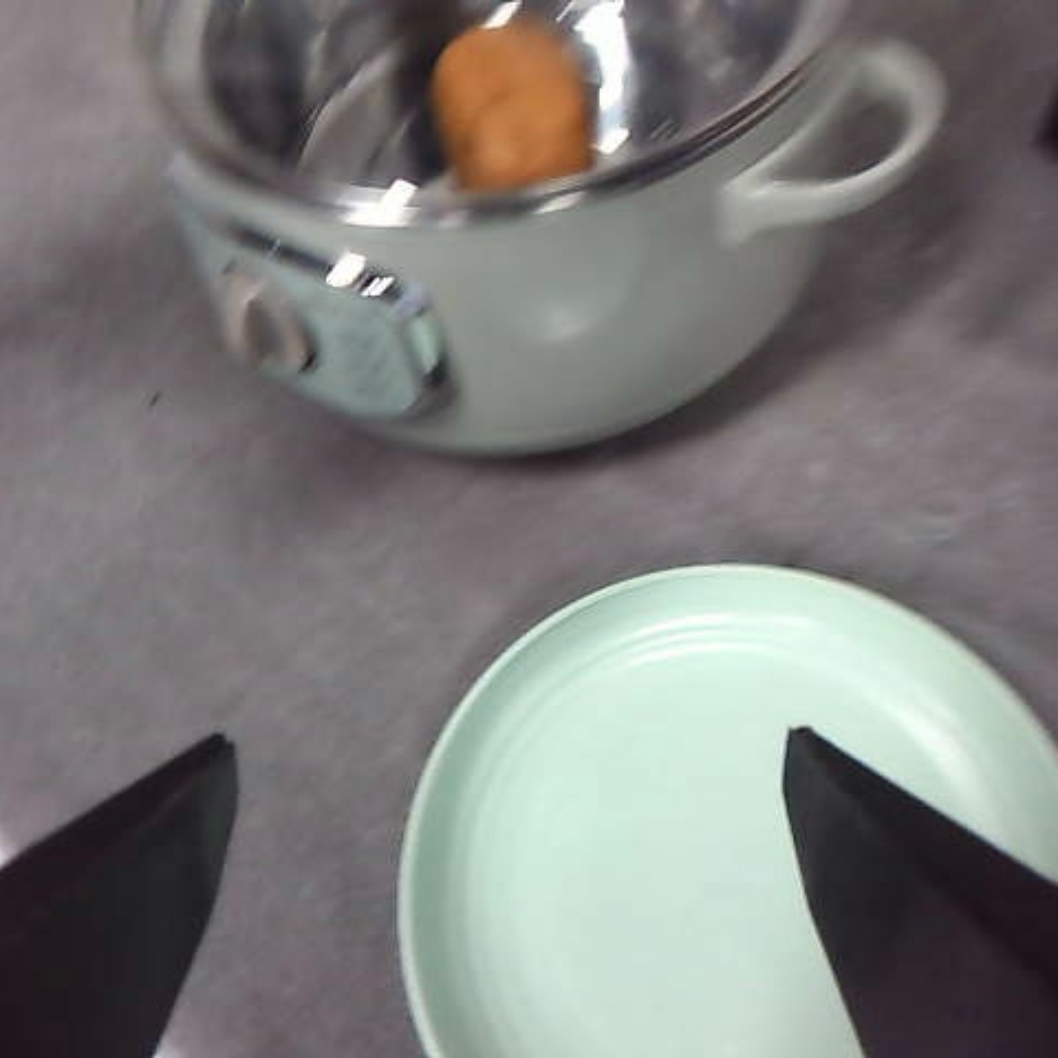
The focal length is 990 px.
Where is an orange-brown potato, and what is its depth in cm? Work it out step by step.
Position in the image: (508, 87)
Endpoints: (436, 121), (582, 87)
Span in pixels = sqrt((582 - 436)**2 + (121 - 87)**2) = 150 px
True span ~ 5.5 cm
Depth = focal length * true span / span in pixels = 990 * 5.5 / 150 = 36.3 cm
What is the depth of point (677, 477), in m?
0.39
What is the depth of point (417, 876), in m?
0.30
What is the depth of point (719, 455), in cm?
38.8
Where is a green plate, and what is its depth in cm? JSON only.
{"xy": [602, 902], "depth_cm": 30.9}
